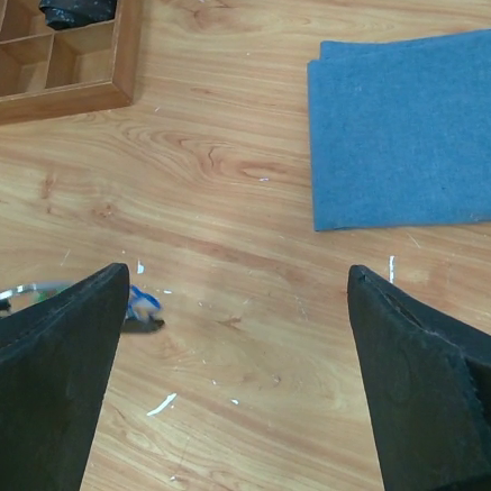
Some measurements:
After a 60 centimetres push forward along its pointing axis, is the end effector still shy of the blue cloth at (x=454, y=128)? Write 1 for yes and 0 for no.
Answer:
0
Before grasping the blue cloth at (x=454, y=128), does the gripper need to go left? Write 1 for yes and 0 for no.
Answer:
0
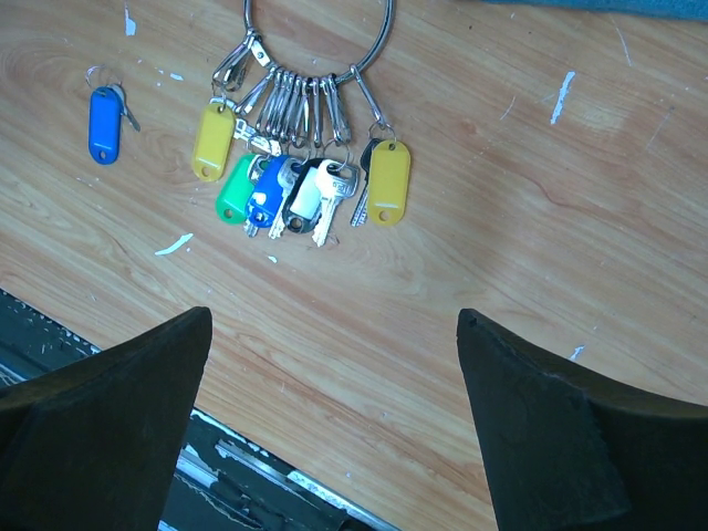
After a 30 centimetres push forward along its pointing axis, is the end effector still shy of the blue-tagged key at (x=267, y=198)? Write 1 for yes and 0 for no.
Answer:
0
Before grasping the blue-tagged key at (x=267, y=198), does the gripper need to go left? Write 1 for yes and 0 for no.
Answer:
1
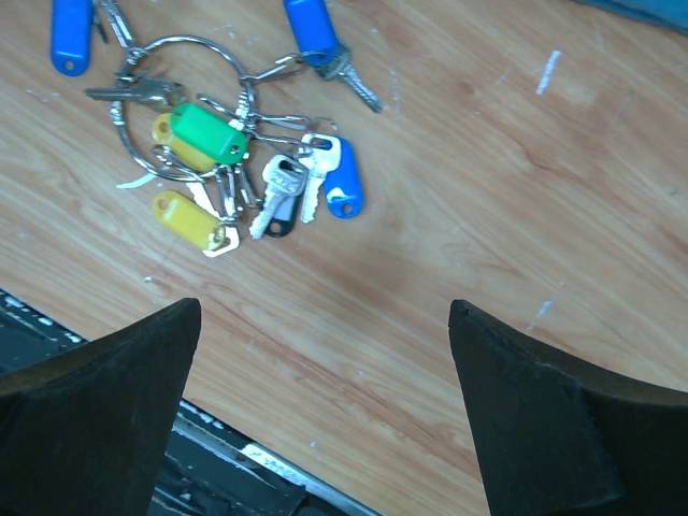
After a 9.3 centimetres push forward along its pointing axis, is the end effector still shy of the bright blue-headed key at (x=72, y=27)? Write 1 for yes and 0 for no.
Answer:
1
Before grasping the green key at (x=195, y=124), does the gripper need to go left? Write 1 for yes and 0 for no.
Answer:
1
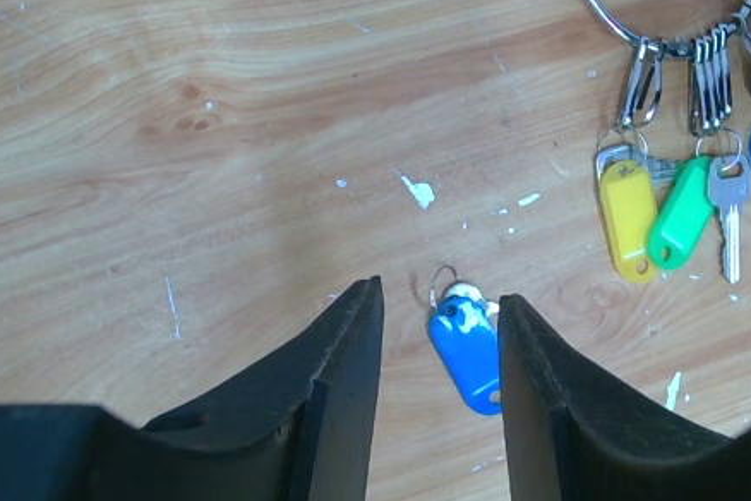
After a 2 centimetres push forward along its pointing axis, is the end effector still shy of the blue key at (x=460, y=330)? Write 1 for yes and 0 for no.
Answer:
1
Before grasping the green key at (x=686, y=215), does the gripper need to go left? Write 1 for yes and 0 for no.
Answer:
0
